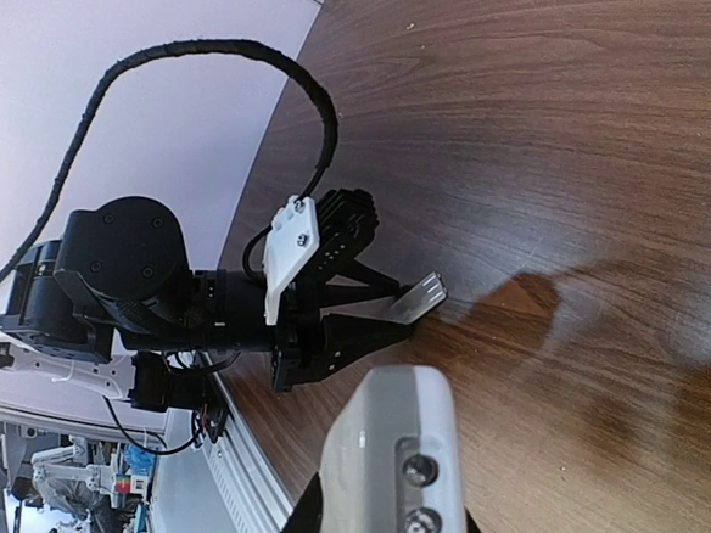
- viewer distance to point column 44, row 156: 57cm.
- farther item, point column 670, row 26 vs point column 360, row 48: Point column 360, row 48.
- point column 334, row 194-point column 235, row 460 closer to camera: Point column 334, row 194.
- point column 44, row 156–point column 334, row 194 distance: 66cm.
